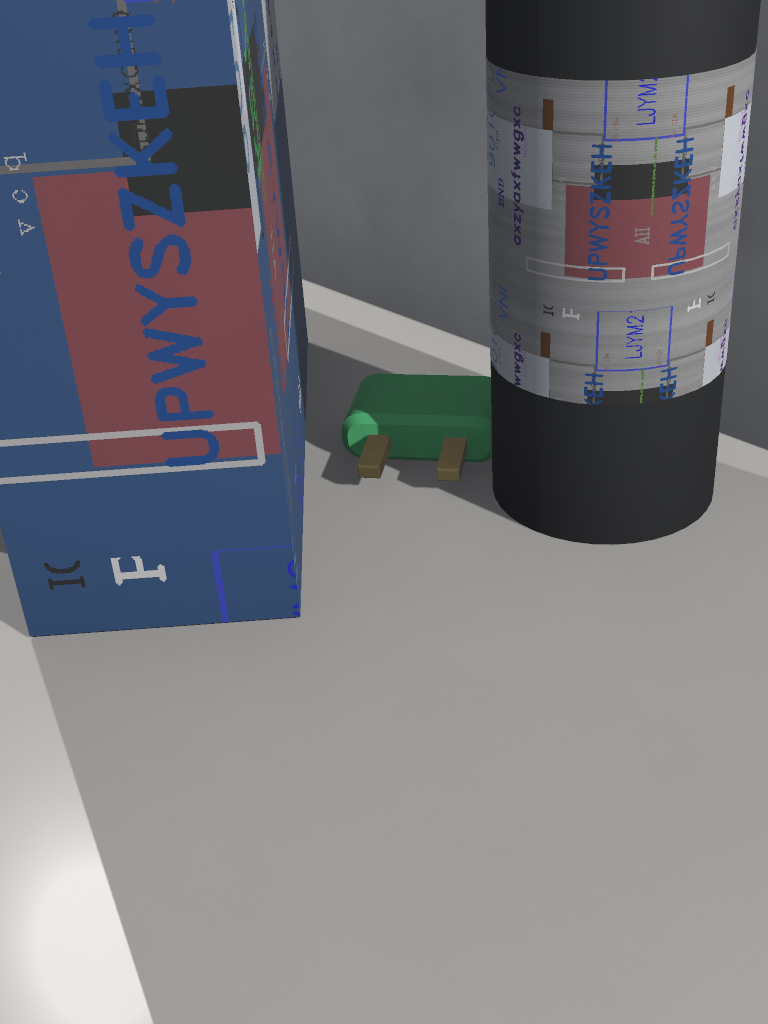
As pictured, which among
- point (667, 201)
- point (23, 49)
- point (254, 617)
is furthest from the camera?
point (254, 617)

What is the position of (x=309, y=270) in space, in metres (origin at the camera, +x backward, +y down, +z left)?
(-0.479, -0.095, 0.029)

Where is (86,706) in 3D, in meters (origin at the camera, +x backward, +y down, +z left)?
(-0.271, 0.043, 0.066)

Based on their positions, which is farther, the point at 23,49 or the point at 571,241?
the point at 571,241

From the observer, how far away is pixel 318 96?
43.3 centimetres

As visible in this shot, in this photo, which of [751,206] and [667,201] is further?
[751,206]

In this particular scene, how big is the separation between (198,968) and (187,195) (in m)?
0.143

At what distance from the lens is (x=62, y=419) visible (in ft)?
0.862

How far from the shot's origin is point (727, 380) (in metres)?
0.350

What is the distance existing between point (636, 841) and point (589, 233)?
0.130m

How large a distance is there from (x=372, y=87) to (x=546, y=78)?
165mm

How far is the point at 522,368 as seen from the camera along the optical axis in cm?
29.9

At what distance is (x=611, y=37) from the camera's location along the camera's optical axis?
0.814ft

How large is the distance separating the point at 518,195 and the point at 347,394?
129 mm

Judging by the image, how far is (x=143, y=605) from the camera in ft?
0.950

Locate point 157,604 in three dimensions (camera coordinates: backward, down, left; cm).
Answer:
(-29.0, 2.2, 5.4)

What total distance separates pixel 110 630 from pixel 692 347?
0.505 feet

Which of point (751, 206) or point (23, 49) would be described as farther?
point (751, 206)

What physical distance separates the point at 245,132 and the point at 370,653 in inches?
4.61

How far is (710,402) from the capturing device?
0.995ft

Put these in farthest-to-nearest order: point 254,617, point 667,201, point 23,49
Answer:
point 254,617 → point 667,201 → point 23,49

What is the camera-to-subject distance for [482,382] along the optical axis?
1.190 ft

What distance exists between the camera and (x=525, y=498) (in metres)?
0.318
